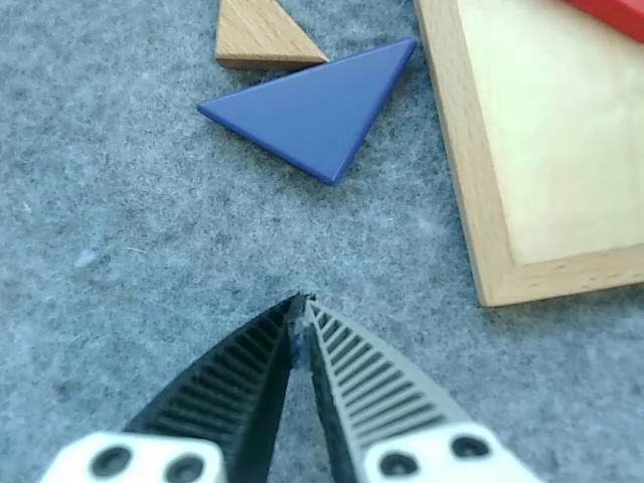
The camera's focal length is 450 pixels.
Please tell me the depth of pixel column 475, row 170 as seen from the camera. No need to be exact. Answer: 12cm.
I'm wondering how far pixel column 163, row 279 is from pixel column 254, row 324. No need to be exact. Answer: 4cm.
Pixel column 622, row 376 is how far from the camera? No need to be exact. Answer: 12cm.
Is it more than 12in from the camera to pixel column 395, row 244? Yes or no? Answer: No.
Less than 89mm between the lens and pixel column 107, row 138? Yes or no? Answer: No.
